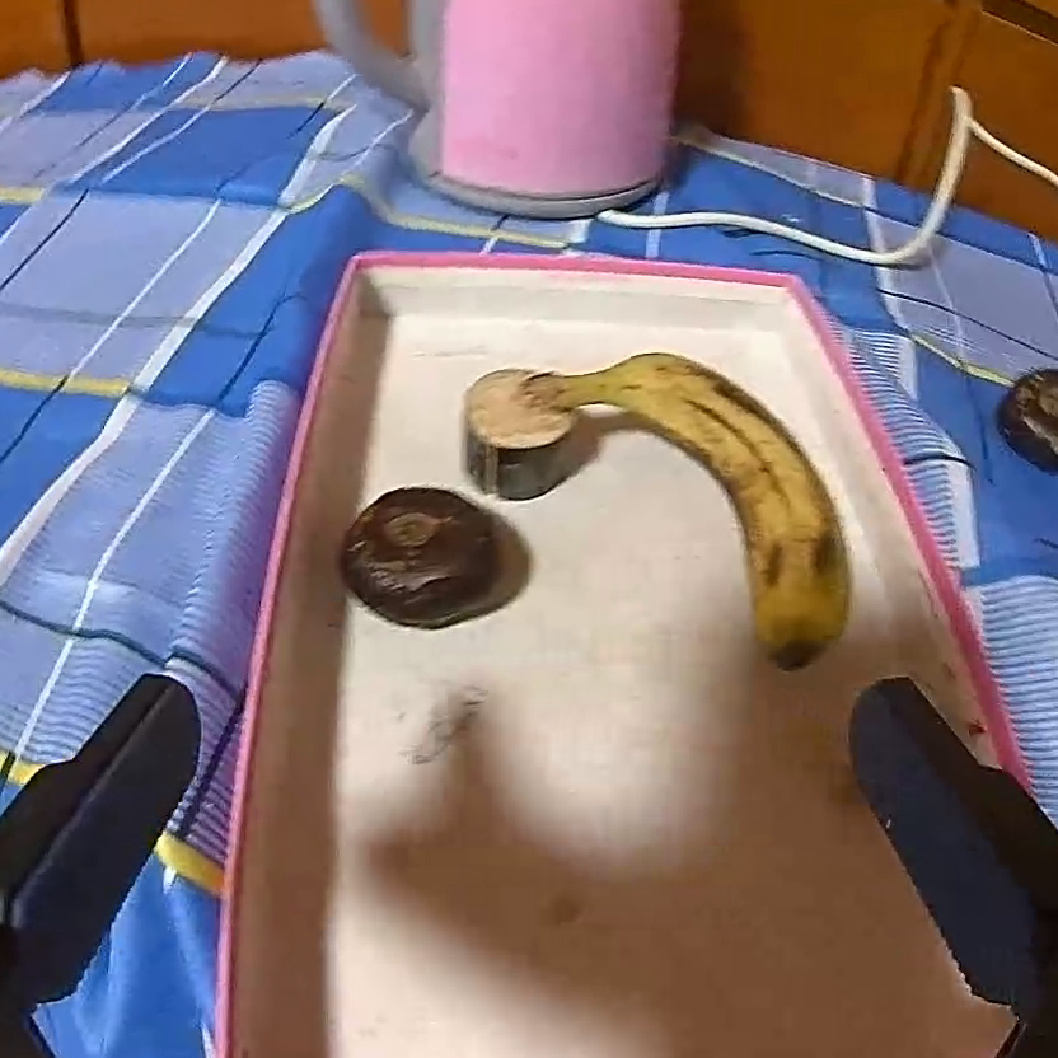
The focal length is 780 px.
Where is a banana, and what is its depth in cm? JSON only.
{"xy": [794, 542], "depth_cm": 20.8}
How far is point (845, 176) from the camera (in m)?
0.47
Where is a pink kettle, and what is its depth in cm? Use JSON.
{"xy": [539, 71], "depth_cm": 33.5}
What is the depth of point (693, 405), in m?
0.24
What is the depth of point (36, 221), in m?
0.38
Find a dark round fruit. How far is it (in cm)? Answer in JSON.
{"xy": [419, 553], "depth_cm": 20.2}
